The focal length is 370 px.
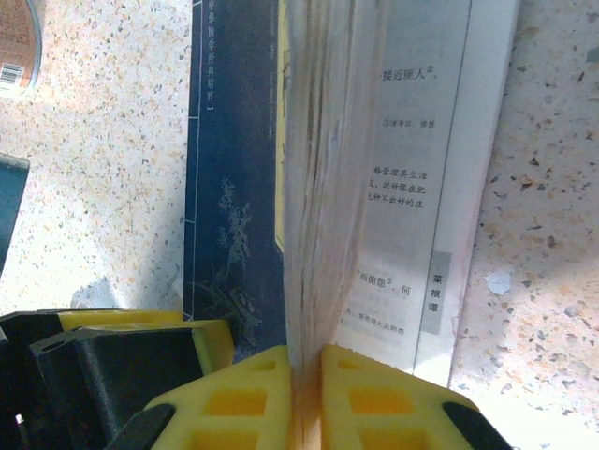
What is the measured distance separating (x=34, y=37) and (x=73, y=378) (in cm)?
24.4

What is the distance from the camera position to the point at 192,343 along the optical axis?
0.13m

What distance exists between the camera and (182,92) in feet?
0.60

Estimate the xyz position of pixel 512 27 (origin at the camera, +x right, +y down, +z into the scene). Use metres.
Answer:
(0.064, -0.061, 0.110)

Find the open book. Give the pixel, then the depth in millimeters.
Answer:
(234,178), 163 millimeters

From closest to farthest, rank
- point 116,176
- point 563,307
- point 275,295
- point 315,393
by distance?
point 315,393
point 563,307
point 275,295
point 116,176

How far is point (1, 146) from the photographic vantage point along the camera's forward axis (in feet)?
0.96

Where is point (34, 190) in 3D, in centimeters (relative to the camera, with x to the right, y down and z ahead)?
(-20.2, -2.9, 27.5)

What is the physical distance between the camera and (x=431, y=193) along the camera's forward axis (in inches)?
5.06

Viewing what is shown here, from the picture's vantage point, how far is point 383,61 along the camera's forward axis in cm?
13.1

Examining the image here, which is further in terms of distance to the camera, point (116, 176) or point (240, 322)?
point (116, 176)

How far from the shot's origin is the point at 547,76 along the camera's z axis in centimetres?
10.8

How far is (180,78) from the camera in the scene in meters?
0.18

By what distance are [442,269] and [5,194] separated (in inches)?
5.78

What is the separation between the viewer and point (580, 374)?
112 mm

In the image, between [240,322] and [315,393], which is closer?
[315,393]

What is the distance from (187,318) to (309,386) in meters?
0.12

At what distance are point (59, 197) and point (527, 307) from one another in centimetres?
28.5
